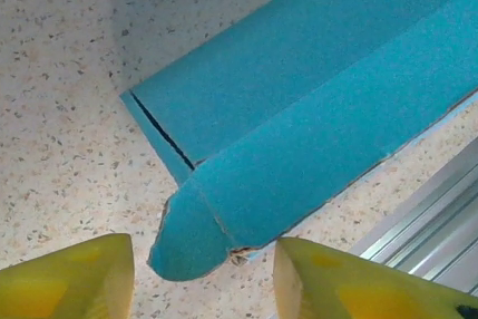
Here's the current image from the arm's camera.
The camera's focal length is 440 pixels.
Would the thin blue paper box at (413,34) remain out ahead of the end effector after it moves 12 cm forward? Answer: no
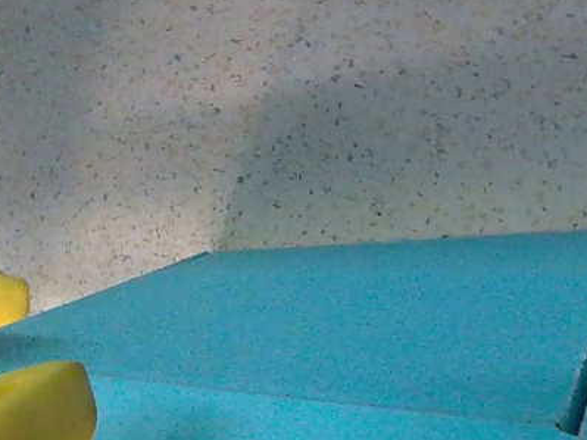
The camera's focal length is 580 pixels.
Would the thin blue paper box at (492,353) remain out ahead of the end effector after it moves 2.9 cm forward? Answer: no
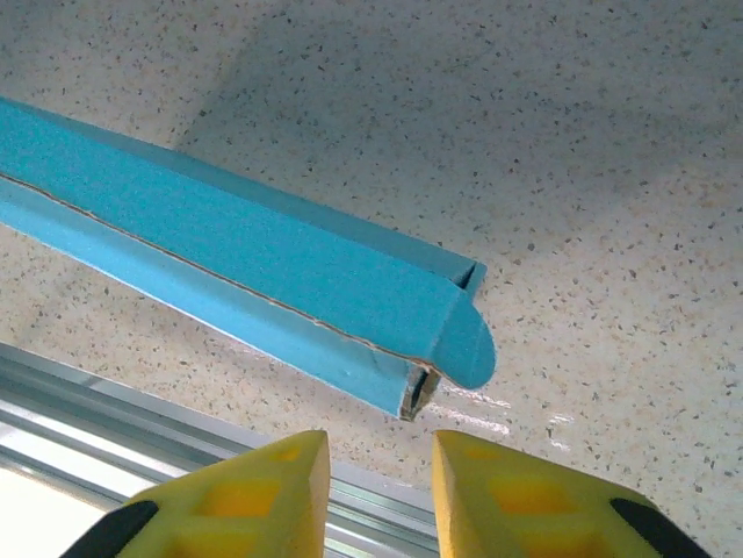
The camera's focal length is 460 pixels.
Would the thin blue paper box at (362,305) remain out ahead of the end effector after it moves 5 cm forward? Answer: no
